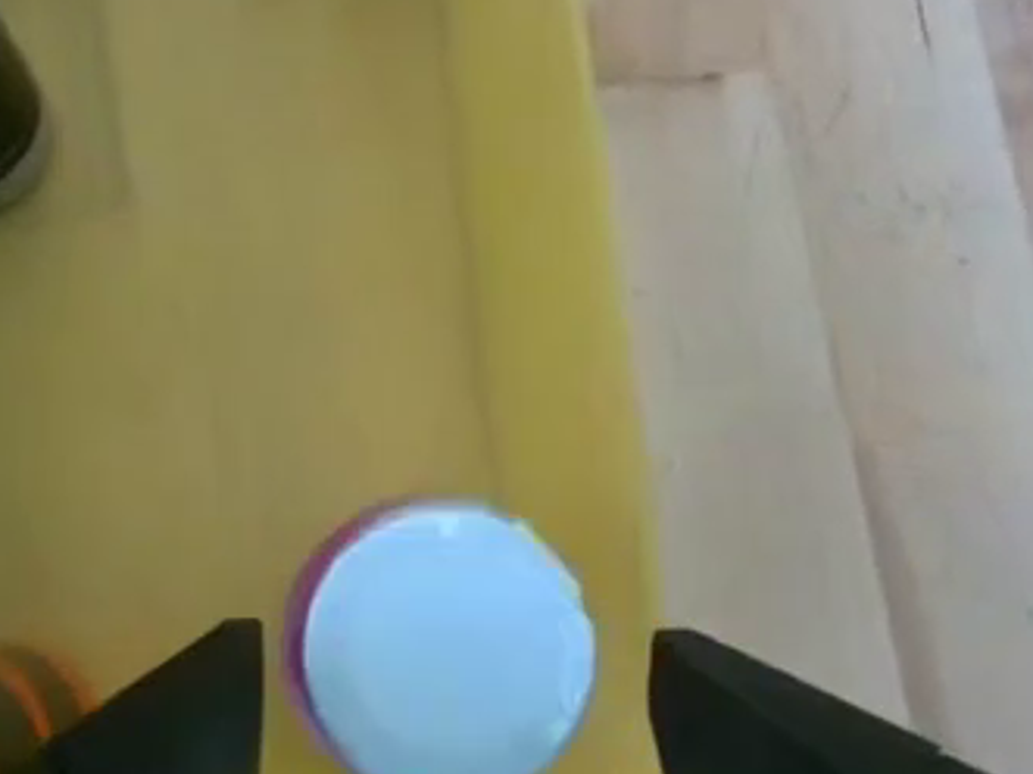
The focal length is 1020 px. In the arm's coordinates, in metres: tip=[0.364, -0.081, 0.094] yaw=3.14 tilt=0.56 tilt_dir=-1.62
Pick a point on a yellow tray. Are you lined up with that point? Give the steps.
Yellow tray: at (294, 291)
Where the gripper would land: (461, 668)
Error right in the picture ≈ -0.022 m
Error up in the picture ≈ 0.077 m
Picture right, in the arm's axes = (cos(yaw), sin(yaw)) = (cos(3.14), sin(3.14)) = (-1.000, 0.002)
Picture up, in the arm's axes = (-sin(yaw), cos(yaw)) = (-0.002, -1.000)
Move = error right · picture right + error up · picture up = -0.022 · (-1.000, 0.002) + 0.077 · (-0.002, -1.000) = (0.022, -0.077) m
New position = tip + move = (0.364, -0.081) + (0.022, -0.077) = (0.386, -0.158) m
Length of the move = √(0.022² + (-0.077)²) = 0.080 m
Lined up (within 0.02 m)? 0.080 ≥ 0.02, so no
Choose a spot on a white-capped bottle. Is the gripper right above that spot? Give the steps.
White-capped bottle: at (435, 638)
Where the gripper would land: (461, 668)
Error right in the picture ≈ -0.003 m
Error up in the picture ≈ 0.003 m
Picture right, in the arm's axes = (cos(yaw), sin(yaw)) = (cos(3.14), sin(3.14)) = (-1.000, 0.002)
Picture up, in the arm's axes = (-sin(yaw), cos(yaw)) = (-0.002, -1.000)
Move = error right · picture right + error up · picture up = -0.003 · (-1.000, 0.002) + 0.003 · (-0.002, -1.000) = (0.003, -0.003) m
New position = tip + move = (0.364, -0.081) + (0.003, -0.003) = (0.367, -0.084) m
Length of the move = √(0.003² + (-0.003)²) = 0.004 m
Lined up (within 0.02 m)? 0.004 < 0.02, so yes
